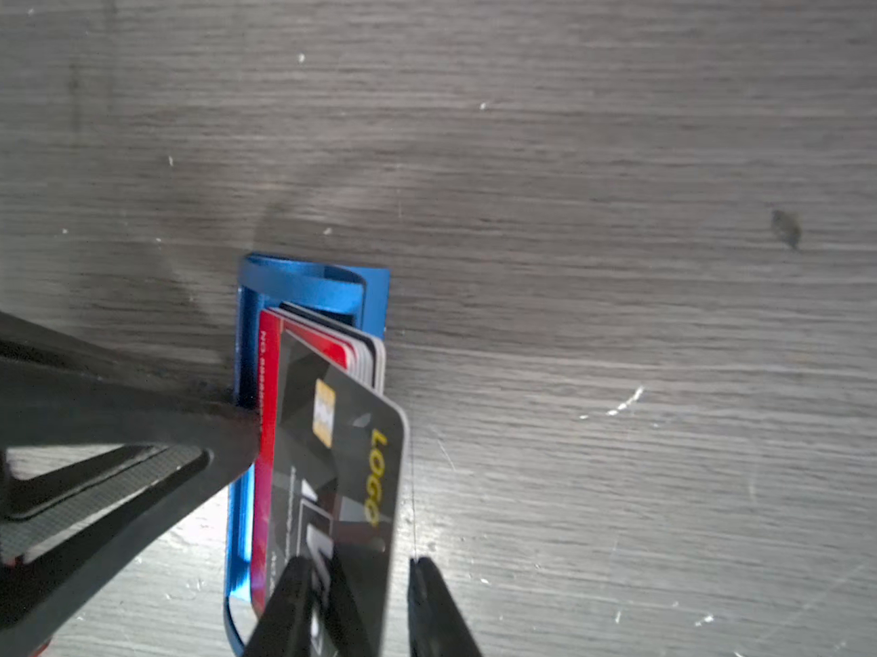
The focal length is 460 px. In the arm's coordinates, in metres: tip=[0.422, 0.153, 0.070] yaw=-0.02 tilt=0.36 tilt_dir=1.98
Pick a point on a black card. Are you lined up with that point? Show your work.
Black card: pixel (342, 470)
Going straight down, the gripper lands at: (378, 577)
Error right in the picture ≈ -0.007 m
Error up in the picture ≈ 0.022 m
Picture right, in the arm's axes = (cos(yaw), sin(yaw)) = (cos(-0.02), sin(-0.02)) = (1.000, -0.020)
Picture up, in the arm's axes = (-sin(yaw), cos(yaw)) = (0.020, 1.000)
Move = error right × picture right + error up × picture up = -0.007 × (1.000, -0.020) + 0.022 × (0.020, 1.000) = (-0.007, 0.022) m
Goal = tip + move = (0.422, 0.153) + (-0.007, 0.022) = (0.415, 0.175) m
Distance to move = √((-0.007)² + 0.022²) = 0.023 m
Lined up (within 0.02 m)? 0.023 ≥ 0.02, so no
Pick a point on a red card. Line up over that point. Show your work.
Red card: pixel (268, 470)
Going straight down, the gripper lands at: (378, 577)
Error right in the picture ≈ -0.034 m
Error up in the picture ≈ 0.008 m
Picture right, in the arm's axes = (cos(yaw), sin(yaw)) = (cos(-0.02), sin(-0.02)) = (1.000, -0.020)
Picture up, in the arm's axes = (-sin(yaw), cos(yaw)) = (0.020, 1.000)
Move = error right × picture right + error up × picture up = -0.034 × (1.000, -0.020) + 0.008 × (0.020, 1.000) = (-0.034, 0.009) m
Goal = tip + move = (0.422, 0.153) + (-0.034, 0.009) = (0.388, 0.162) m
Distance to move = √((-0.034)² + 0.009²) = 0.035 m
Lined up before moving (within 0.02 m)? 0.035 ≥ 0.02, so no
